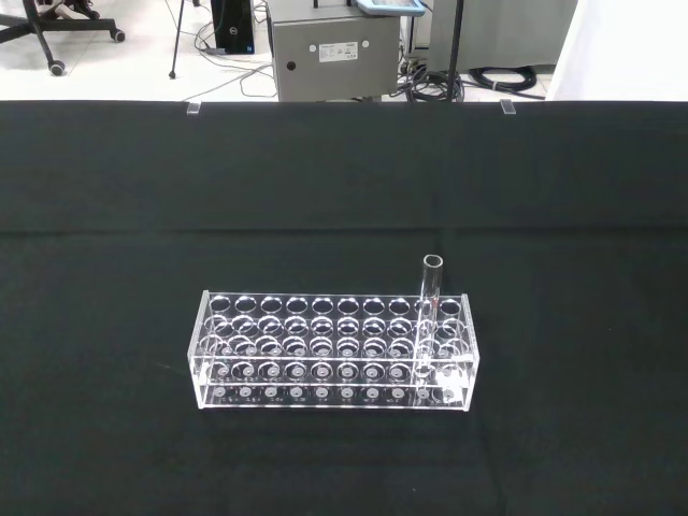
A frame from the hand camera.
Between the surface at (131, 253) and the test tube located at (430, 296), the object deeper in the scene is the surface at (131, 253).
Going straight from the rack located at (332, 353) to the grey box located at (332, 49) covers 168.4cm.
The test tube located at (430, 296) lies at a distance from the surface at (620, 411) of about 21.7cm.
